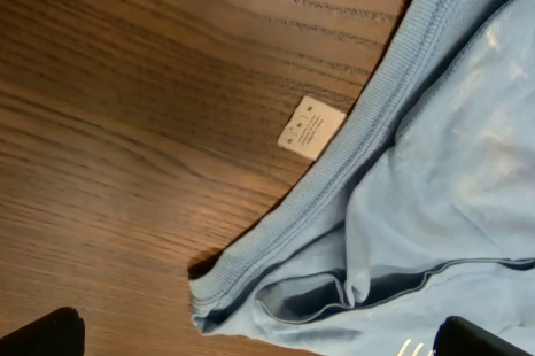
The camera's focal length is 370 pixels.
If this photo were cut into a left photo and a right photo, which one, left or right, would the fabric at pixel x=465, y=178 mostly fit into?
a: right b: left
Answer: a
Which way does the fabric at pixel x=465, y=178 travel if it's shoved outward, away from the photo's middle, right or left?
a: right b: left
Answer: a
